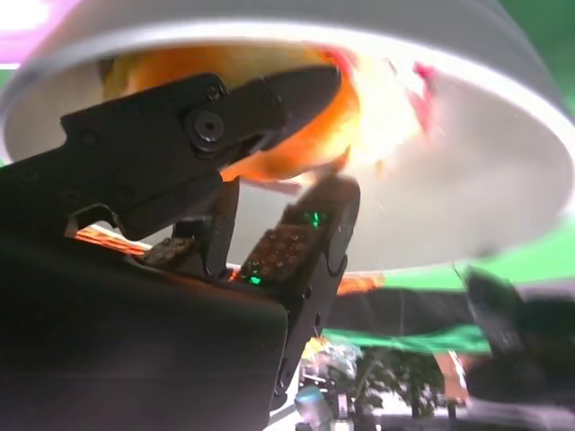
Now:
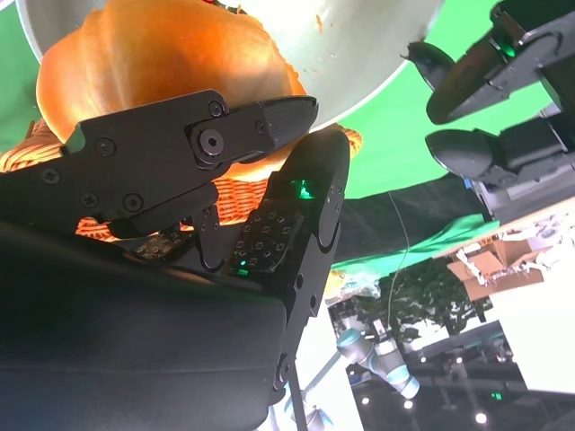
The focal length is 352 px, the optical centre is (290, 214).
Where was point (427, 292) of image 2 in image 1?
[405, 365]
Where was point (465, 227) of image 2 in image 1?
[465, 336]
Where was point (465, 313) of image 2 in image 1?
[436, 400]
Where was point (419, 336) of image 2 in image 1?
[381, 406]
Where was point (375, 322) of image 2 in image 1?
[340, 397]
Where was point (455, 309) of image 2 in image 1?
[426, 392]
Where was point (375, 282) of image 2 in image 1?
[354, 359]
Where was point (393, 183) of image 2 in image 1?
[406, 281]
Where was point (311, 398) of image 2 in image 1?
out of view
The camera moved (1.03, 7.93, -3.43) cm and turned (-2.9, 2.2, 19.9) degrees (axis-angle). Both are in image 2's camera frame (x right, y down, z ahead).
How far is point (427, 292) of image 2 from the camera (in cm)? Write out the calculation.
In image 1: (405, 365)
Lens distortion: small
With the camera's turn undone = (405, 365) rotated by (2.9, -2.2, -19.9) degrees = (429, 299)
Disparity in y = 299 - 292 = 7 px, too small to triangulate
Estimated depth ~ 417.0 cm
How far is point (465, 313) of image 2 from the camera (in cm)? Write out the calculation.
In image 1: (436, 400)
Lens distortion: small
With the camera's turn undone = (436, 400) rotated by (2.9, -2.2, -19.9) degrees = (467, 320)
Disparity in y = 320 - 313 = 7 px, too small to triangulate
Estimated depth ~ 402.2 cm
